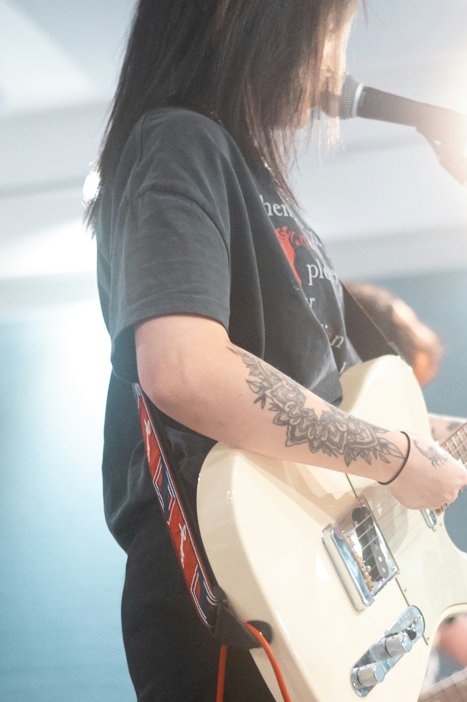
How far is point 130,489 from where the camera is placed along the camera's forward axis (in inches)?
55.8

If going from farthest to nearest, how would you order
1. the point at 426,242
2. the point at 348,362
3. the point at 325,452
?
the point at 426,242
the point at 348,362
the point at 325,452

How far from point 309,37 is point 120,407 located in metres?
0.46

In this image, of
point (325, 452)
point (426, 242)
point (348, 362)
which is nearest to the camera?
point (325, 452)

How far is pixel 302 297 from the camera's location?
1475 millimetres

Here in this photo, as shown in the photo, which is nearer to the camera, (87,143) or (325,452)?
(325,452)

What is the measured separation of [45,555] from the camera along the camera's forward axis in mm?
3756

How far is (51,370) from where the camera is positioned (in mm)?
3910

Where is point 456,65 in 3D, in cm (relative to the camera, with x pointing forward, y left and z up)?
(368, -58, 74)

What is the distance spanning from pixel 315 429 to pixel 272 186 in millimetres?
320

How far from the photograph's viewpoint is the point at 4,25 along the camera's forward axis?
3651 millimetres

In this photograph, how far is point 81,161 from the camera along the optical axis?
4.02 m

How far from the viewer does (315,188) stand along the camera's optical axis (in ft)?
12.4

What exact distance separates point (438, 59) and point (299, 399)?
2528 millimetres

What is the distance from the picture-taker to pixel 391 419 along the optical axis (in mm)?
1594

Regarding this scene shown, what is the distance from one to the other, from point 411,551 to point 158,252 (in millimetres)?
476

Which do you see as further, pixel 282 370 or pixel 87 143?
pixel 87 143

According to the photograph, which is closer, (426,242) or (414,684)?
(414,684)

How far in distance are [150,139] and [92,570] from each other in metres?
2.41

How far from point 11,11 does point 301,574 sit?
8.31ft

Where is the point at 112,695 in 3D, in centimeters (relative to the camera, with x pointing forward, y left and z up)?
(356, 31, -87)

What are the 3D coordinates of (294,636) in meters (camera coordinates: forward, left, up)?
(1.29, -0.06, -0.26)

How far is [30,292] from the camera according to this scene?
13.3 ft
